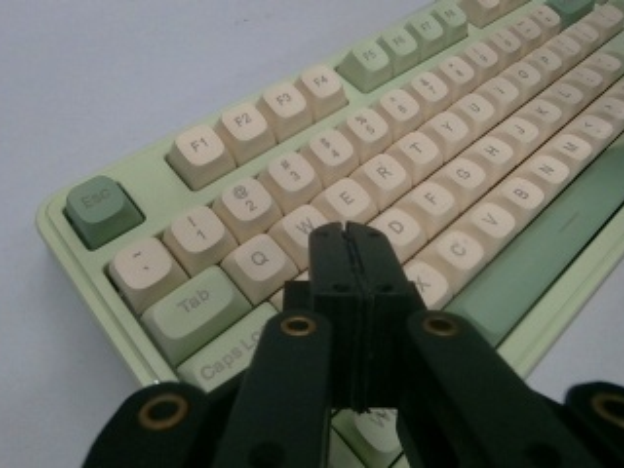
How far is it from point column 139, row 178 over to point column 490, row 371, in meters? 0.126 m
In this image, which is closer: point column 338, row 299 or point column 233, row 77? point column 338, row 299
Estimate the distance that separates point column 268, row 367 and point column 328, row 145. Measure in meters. 0.107 m
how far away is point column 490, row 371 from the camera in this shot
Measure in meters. 0.060 m
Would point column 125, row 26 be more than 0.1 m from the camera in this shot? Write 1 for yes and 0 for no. 1
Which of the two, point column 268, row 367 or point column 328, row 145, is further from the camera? point column 328, row 145
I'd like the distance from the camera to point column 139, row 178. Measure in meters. 0.144 m
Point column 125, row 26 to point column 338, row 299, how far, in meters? 0.243 m
